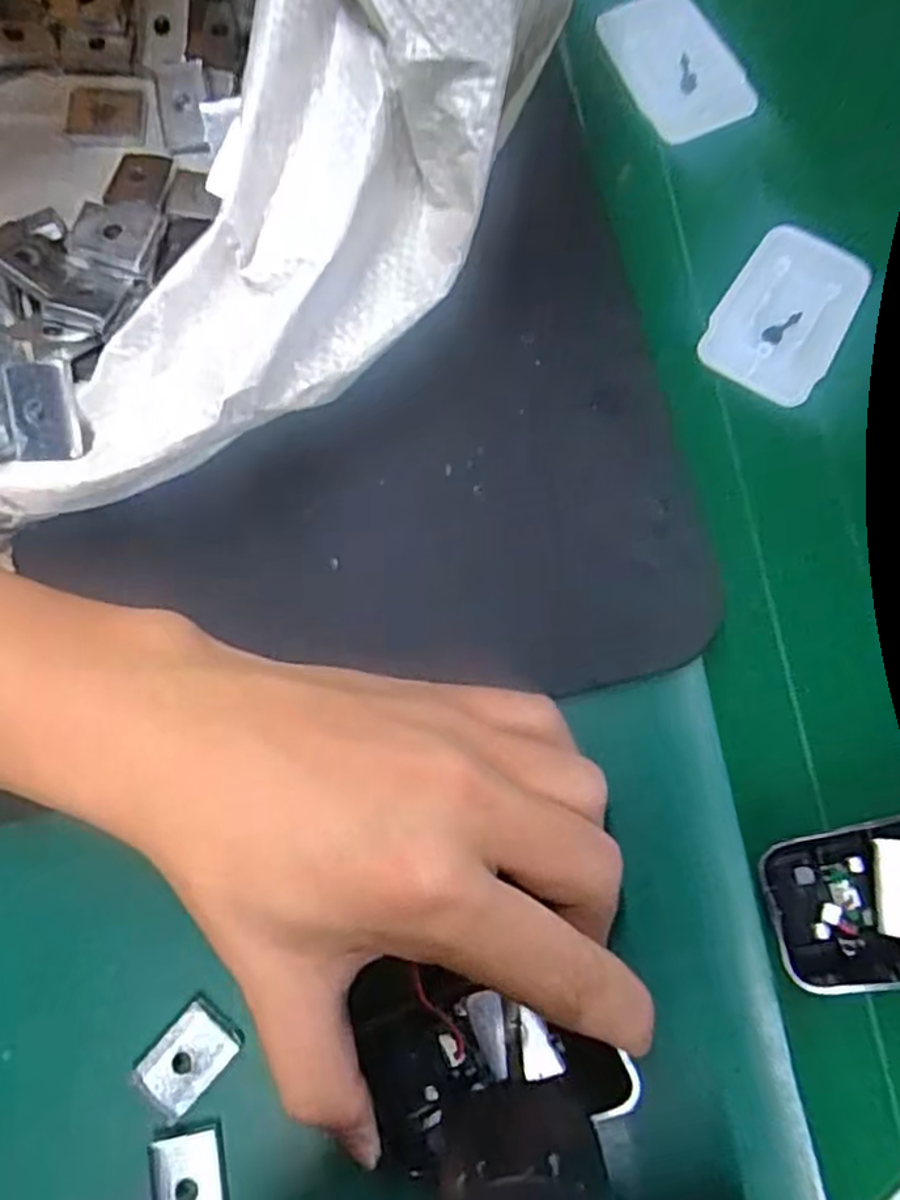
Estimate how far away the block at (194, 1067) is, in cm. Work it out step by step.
Endpoints: (227, 1019), (151, 1104)
Actual span ~ 3.3 cm
Apparent span = sqrt((227 - 151)**2 + (1104 - 1019)**2) = 114 px
Focal length ~ 780 px
Distance = focal length * actual span / apparent span = 780 * 3.3 / 114 = 22.6 cm
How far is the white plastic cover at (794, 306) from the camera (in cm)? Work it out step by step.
Endpoints: (826, 240), (746, 390)
Actual span ~ 6.4 cm
Apparent span = sqrt((826 - 746)**2 + (390 - 240)**2) = 170 px
Distance = focal length * actual span / apparent span = 780 * 6.4 / 170 = 29.4 cm
